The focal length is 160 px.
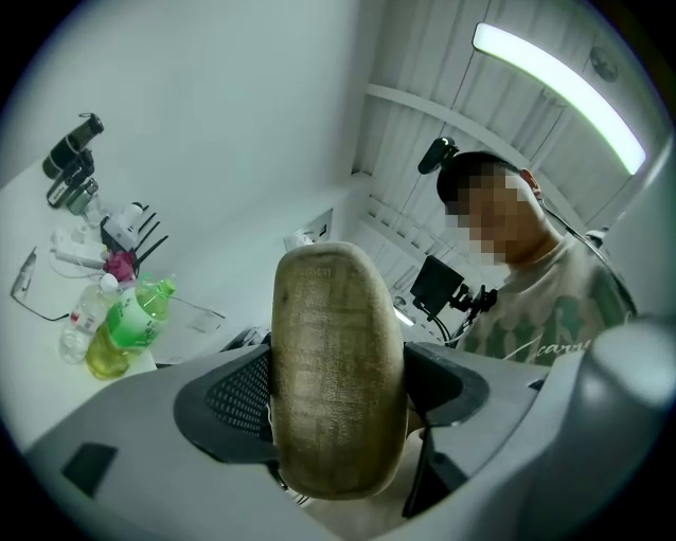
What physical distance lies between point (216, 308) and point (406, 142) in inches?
88.92

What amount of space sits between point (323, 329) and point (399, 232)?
7.267ft

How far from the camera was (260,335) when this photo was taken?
6.801 ft

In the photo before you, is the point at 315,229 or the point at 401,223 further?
the point at 401,223

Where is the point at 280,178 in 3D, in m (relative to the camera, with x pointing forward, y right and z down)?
(1.038, -0.423, -0.677)

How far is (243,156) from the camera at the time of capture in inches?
28.82

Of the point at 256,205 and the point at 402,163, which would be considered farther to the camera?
the point at 402,163

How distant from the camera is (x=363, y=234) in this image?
2.572 metres

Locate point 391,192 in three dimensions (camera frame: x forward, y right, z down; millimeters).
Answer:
(1738, 638, -934)

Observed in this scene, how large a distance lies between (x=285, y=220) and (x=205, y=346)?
1433 mm

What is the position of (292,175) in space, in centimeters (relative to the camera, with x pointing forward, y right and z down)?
(110.7, -35.0, -74.2)

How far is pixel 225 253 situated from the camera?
1.024 meters

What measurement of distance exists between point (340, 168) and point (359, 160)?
0.398 meters

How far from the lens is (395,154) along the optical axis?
1.376 m

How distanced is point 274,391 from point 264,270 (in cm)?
137.6

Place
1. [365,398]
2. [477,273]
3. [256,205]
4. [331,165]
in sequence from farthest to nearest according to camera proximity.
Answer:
[477,273] > [331,165] > [256,205] > [365,398]

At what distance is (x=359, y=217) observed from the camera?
7.148ft

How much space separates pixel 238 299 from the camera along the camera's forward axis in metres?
1.261

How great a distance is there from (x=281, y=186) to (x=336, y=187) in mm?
649

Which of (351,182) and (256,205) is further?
(351,182)

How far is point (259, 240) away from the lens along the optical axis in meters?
1.128

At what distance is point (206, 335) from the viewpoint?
3.735ft

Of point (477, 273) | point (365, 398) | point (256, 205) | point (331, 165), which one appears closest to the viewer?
point (365, 398)
